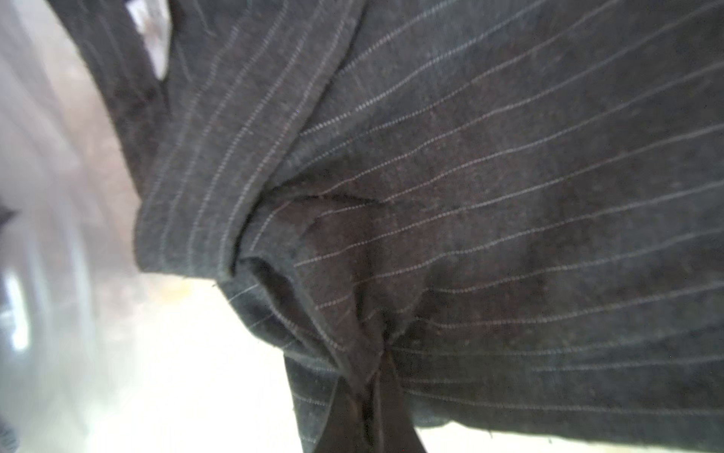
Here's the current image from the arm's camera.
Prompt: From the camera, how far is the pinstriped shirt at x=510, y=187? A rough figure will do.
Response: 8 cm

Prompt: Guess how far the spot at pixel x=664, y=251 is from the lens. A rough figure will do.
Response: 7 cm

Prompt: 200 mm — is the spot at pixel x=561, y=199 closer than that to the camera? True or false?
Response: True

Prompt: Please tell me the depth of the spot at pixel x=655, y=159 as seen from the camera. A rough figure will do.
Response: 6 cm

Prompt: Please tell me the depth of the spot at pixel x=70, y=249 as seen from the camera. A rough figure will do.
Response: 16 cm

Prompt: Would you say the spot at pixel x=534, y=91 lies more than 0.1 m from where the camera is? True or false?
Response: False

